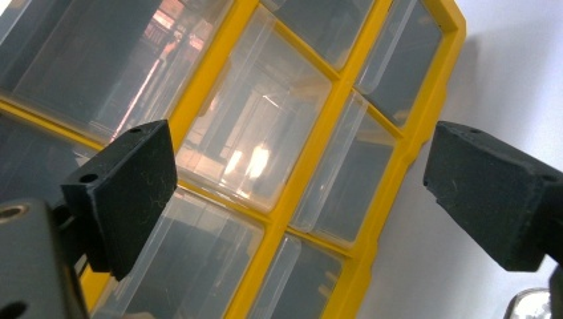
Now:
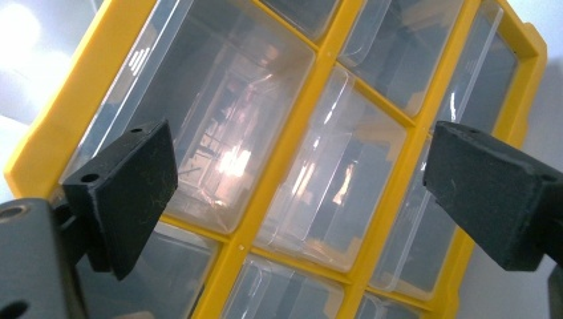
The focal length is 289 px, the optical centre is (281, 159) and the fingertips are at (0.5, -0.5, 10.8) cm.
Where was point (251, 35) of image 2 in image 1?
out of view
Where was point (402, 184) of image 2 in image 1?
[325, 132]
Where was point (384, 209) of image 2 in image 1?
[307, 156]
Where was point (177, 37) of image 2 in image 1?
out of view
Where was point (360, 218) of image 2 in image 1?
[284, 165]
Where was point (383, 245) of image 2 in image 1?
[304, 189]
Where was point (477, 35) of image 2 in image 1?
[401, 1]
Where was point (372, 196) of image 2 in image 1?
[296, 143]
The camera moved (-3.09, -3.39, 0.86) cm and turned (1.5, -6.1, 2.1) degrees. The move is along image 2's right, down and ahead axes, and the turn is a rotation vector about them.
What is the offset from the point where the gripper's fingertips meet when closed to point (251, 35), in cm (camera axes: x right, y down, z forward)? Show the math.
Match in image 1: out of view, so can't triangulate
Estimated depth ≈ 15.8 cm
Right of the camera = (x − centre x) × depth ÷ focal length = (251 − 281) × 15.8 ÷ 289 = -1.6 cm
Down from the camera = (y − centre y) × depth ÷ focal length = (35 − 159) × 15.8 ÷ 289 = -6.8 cm
From the fingertips = (right, down, depth) − fingertips = (-1.6, -6.8, 15.8) − (0.5, -0.5, 10.8) = (-2.1, -6.3, 5.0) cm
If I closed now, would that point be between the fingertips? no
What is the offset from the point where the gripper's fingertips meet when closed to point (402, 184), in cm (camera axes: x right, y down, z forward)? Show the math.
Match in image 1: (325, 132)
Lens distortion: small
Without the rotation = (325, 132) rotated by (-1.5, 6.1, -2.1) degrees = (356, 137)
Parallax in y = 137 − 184 = -47 px
Pixels from centre = 137 − 159 = -22 px
Depth = (focal length × move down − pixels from centre × move ahead) ÷ parallax = (289 × (-3.39) − (-22) × 0.86) ÷ (-47) = (-979.71 − (-18.92)) ÷ (-47) = -960.79 ÷ (-47) = 20.4 cm
Right of the camera = (x − centre x) × depth ÷ focal length = (402 − 281) × 20.4 ÷ 289 = 8.5 cm
Down from the camera = (y − centre y) × depth ÷ focal length = (184 − 159) × 20.4 ÷ 289 = 1.8 cm
From the fingertips = (right, down, depth) − fingertips = (8.5, 1.8, 20.4) − (0.5, -0.5, 10.8) = (8.0, 2.3, 9.6) cm
If I closed now, would that point be between the fingertips? no
